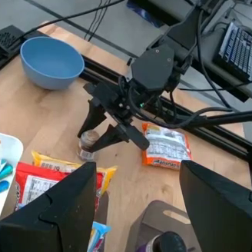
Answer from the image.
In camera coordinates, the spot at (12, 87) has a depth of 0.566 m.
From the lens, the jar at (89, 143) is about 0.496 m away.
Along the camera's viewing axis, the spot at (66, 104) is 0.603 m out.
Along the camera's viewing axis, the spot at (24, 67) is 0.544 m out.
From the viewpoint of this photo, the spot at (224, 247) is 0.073 m away.
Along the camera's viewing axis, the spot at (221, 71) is 0.932 m out.
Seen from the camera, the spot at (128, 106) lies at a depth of 0.446 m.
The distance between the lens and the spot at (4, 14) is 2.156 m.
